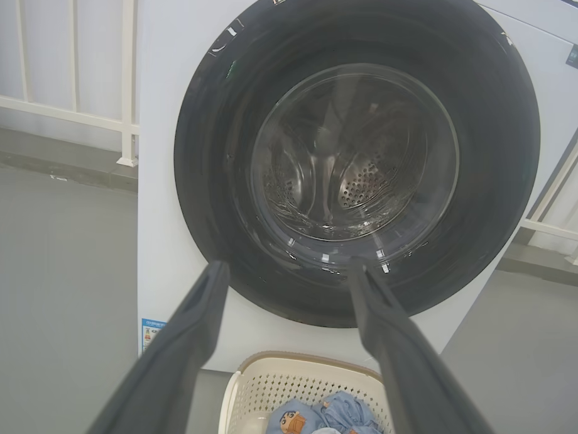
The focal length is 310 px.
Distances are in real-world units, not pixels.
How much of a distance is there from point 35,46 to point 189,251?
128.2 cm

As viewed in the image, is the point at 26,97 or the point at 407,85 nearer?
the point at 407,85

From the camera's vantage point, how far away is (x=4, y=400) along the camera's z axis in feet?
1.627

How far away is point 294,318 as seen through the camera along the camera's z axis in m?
0.510

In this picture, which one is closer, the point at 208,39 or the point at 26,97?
the point at 208,39

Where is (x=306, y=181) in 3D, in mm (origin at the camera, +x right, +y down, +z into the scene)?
(29, -55, 497)

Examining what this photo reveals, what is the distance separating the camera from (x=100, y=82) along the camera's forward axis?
4.128 ft

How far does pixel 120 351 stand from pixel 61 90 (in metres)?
1.159

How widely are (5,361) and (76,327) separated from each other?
0.426 ft

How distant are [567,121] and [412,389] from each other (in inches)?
21.70

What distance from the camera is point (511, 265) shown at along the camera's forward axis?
4.671ft

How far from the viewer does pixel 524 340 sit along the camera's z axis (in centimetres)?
97.5

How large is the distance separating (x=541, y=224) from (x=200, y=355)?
6.425ft

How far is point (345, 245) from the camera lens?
0.538 m

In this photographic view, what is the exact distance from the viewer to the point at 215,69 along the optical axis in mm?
370

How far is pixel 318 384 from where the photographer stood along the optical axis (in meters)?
0.568

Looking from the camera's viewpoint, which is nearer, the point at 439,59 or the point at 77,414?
the point at 439,59

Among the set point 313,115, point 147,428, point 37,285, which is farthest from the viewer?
point 37,285

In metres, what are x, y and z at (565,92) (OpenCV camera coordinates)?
(0.379, -0.171, 0.412)

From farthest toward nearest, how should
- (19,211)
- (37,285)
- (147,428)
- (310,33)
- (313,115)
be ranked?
(19,211) > (37,285) > (313,115) > (310,33) > (147,428)

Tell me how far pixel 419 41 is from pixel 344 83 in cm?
9.8

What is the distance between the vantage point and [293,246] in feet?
1.680

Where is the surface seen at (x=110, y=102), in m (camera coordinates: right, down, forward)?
(-0.726, -0.463, 1.294)
